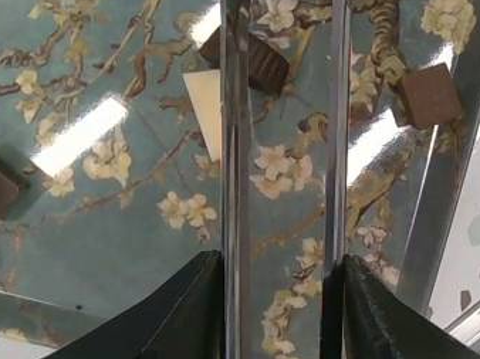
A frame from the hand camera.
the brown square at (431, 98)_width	0.022 metres
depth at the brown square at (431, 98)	0.225 metres
